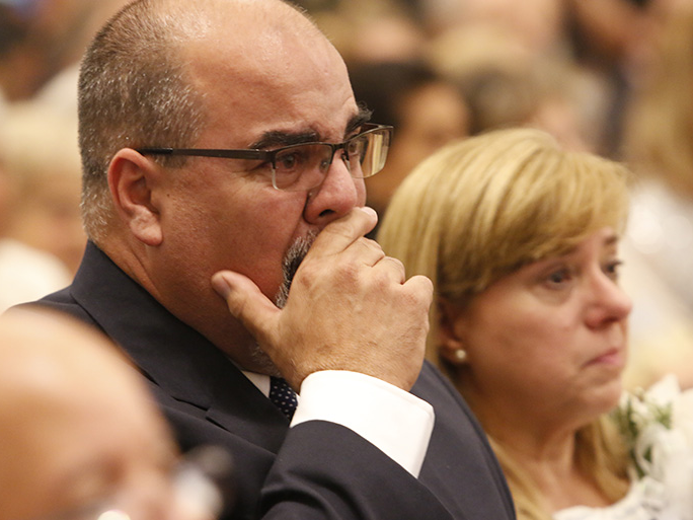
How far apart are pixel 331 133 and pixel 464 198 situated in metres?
1.05

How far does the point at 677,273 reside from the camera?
766 cm

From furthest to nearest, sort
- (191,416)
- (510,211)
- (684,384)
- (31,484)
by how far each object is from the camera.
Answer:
(684,384)
(510,211)
(191,416)
(31,484)

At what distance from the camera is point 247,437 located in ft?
10.1

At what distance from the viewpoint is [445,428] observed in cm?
367

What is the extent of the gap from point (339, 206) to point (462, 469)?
0.57 metres

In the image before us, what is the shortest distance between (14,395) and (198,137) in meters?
2.14

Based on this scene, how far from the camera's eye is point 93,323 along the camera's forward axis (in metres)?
3.17

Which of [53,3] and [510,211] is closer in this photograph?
[510,211]

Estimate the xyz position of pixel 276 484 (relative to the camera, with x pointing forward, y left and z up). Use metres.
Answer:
(2.71, 0.10, -0.31)

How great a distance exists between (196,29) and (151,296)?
447 mm

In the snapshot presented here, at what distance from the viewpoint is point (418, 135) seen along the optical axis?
24.7 feet

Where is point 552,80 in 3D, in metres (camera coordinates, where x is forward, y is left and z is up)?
(8.90, -0.93, 0.81)

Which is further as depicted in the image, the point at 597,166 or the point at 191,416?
the point at 597,166

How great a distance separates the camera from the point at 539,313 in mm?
4307

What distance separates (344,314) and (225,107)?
1.35 feet

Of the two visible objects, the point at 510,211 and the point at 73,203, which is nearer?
the point at 510,211

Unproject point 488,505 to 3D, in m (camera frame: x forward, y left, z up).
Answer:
(3.53, -0.25, -0.44)

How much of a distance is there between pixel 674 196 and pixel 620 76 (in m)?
2.08

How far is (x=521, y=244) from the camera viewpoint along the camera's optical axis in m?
4.26

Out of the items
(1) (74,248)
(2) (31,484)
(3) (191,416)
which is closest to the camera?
(2) (31,484)

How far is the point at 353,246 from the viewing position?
3258 millimetres

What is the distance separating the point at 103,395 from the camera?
1.17 m
